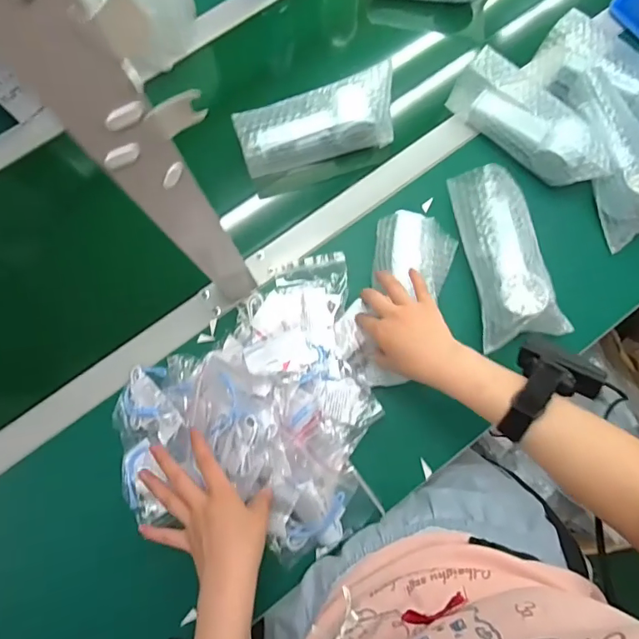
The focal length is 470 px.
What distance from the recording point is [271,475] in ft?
1.74

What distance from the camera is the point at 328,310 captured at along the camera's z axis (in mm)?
559

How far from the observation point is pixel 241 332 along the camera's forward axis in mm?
575

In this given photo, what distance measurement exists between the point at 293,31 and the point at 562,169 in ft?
1.71

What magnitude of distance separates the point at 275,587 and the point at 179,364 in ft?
0.88

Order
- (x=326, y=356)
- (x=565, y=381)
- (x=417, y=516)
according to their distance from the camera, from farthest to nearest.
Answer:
1. (x=326, y=356)
2. (x=417, y=516)
3. (x=565, y=381)

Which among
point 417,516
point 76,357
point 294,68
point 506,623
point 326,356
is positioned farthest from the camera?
point 294,68

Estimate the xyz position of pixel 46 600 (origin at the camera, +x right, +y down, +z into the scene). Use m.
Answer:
(-0.313, 0.319, 0.572)

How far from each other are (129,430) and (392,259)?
36.4cm

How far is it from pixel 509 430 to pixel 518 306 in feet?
0.54

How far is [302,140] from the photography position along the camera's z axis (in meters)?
0.58

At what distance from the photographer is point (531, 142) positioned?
575mm

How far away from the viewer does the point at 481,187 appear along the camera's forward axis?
21.08 inches

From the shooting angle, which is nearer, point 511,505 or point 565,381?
point 565,381

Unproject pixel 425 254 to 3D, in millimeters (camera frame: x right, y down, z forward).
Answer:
(125, -78, 552)

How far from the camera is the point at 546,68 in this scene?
0.61 metres

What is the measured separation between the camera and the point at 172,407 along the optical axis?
1.782ft

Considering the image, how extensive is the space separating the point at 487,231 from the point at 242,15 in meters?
0.49

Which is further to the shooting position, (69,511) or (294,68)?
(294,68)

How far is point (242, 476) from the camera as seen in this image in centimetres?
51.5

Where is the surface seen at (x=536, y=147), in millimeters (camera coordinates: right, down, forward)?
(272, -216, 572)

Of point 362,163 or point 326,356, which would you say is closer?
point 326,356

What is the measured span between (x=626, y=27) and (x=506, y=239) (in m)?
0.39
